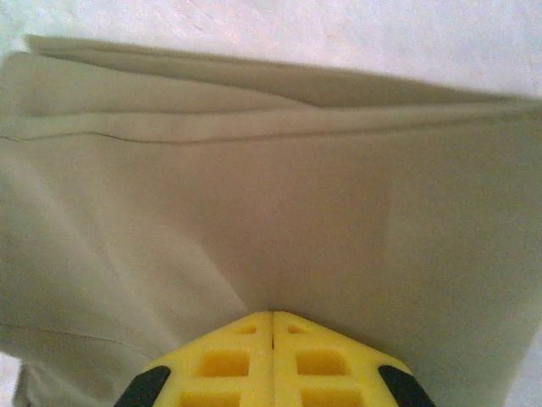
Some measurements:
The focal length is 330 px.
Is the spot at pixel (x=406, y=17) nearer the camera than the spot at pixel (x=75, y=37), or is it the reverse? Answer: the spot at pixel (x=406, y=17)
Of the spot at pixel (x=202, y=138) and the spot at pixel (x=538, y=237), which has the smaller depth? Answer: the spot at pixel (x=538, y=237)
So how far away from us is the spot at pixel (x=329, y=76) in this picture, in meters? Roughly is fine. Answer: 0.10 m
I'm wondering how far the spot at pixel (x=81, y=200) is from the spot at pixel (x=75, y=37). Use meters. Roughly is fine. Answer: 0.08 m
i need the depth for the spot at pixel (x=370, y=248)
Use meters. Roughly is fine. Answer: 0.09 m
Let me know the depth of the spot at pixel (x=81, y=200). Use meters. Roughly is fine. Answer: 0.13 m
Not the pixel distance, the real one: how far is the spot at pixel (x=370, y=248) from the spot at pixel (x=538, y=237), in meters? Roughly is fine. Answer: 0.04 m
